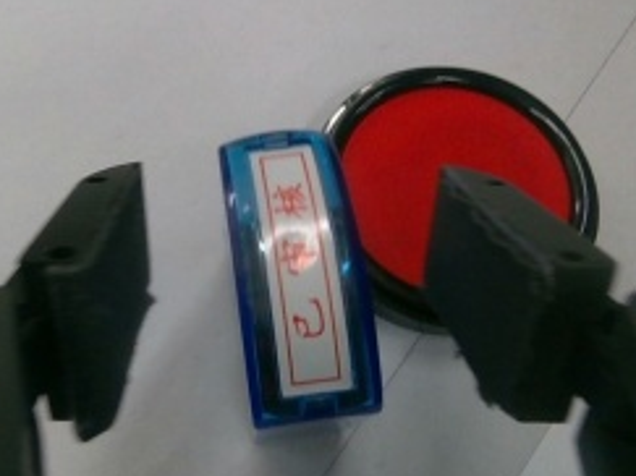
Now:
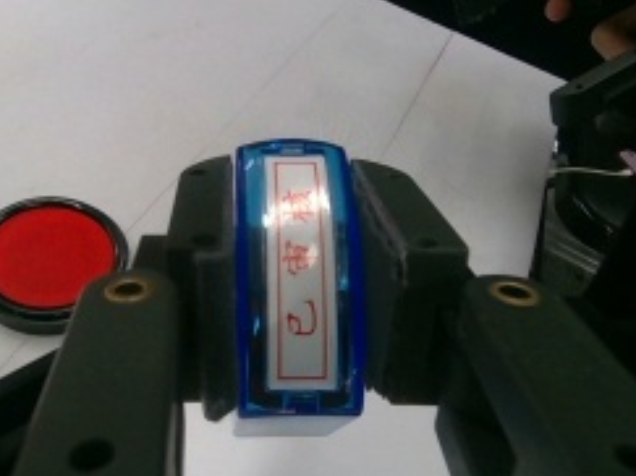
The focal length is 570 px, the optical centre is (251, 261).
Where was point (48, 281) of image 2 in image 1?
hidden
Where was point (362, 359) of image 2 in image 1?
on the gripper
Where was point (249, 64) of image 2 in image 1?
out of view
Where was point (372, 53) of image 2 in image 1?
out of view
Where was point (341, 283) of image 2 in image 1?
moved
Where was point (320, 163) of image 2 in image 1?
moved
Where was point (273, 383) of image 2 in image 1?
moved
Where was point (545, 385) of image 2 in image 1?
on the gripper
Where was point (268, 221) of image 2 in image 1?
moved
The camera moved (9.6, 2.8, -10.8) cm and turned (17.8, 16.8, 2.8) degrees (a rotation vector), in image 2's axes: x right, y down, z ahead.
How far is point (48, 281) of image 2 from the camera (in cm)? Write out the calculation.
Same point in image 1: hidden, so can't triangulate
Estimated depth ≈ 24.5 cm
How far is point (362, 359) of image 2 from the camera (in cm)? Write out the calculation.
Same point in image 1: it moves with the camera, so can't triangulate
Estimated depth ≈ 9.8 cm
